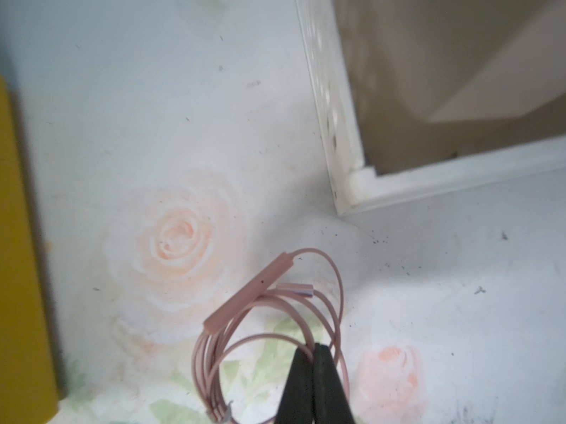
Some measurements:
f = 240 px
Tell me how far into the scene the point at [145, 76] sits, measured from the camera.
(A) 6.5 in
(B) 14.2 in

A

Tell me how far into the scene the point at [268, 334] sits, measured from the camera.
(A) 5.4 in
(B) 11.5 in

A

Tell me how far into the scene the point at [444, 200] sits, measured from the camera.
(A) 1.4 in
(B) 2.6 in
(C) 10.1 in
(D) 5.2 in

D

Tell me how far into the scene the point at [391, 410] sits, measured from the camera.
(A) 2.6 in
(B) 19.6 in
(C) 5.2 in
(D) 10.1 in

C

